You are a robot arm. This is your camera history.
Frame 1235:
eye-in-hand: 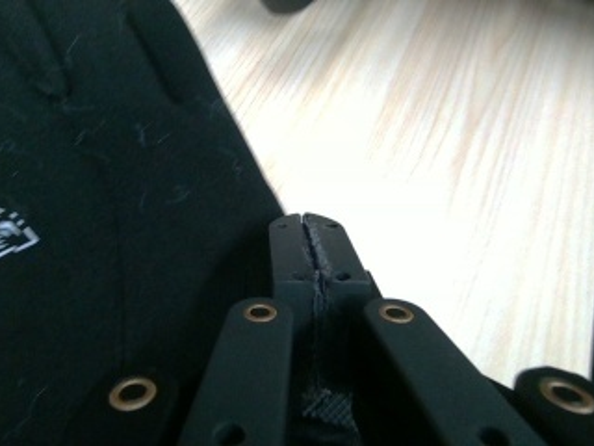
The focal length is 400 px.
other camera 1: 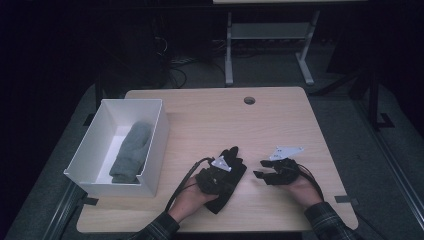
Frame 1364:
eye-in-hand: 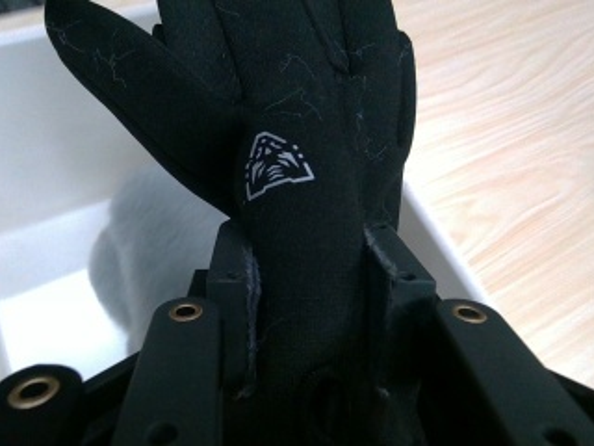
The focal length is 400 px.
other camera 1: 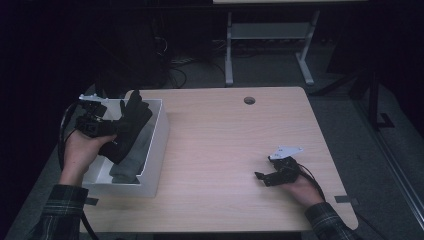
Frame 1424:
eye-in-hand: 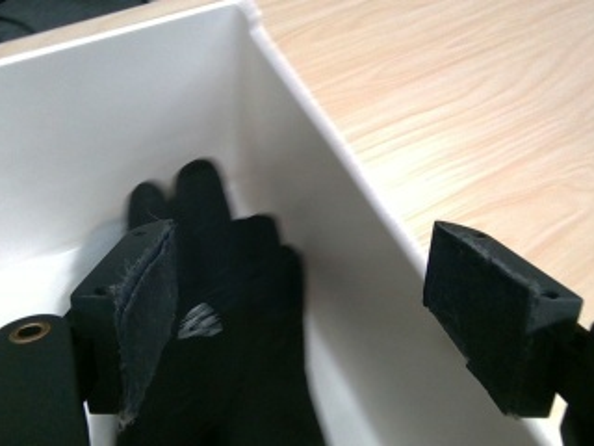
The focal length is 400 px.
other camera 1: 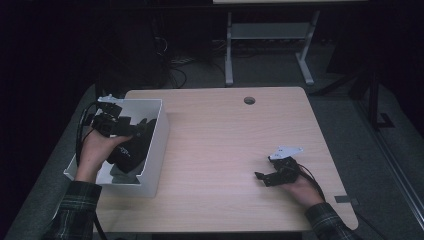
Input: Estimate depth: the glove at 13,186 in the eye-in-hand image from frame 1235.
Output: 3.6 inches
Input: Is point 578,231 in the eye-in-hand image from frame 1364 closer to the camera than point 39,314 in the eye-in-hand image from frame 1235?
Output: no
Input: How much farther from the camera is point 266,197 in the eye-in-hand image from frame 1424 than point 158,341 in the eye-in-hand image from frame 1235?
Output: 7.0 inches
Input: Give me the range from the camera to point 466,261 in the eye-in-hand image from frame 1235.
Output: 5.9 inches
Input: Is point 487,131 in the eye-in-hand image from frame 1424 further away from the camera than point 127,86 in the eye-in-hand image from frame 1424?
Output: yes
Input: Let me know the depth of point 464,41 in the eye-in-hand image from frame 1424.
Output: 16.5 inches
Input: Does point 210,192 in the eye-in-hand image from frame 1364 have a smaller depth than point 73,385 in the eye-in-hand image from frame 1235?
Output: no
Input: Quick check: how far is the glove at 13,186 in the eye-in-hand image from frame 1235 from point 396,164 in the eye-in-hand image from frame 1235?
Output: 4.9 inches
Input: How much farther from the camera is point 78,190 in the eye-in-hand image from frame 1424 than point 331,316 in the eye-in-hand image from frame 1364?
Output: 5.6 inches
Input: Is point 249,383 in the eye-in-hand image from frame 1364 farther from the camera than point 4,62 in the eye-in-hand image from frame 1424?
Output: no
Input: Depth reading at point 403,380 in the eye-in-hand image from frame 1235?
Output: 2.2 inches
